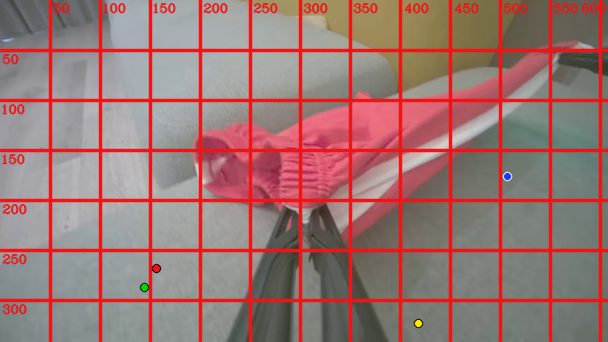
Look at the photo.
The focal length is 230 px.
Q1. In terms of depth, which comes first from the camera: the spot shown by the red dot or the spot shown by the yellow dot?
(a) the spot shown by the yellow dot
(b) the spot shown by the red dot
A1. a

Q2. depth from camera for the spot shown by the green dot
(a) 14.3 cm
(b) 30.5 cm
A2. a

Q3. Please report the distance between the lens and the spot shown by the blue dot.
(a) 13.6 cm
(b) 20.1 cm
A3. b

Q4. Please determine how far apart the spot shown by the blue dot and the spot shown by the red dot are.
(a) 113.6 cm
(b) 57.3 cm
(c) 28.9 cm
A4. c

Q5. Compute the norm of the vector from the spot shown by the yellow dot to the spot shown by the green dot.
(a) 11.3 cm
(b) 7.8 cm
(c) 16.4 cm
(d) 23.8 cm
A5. c

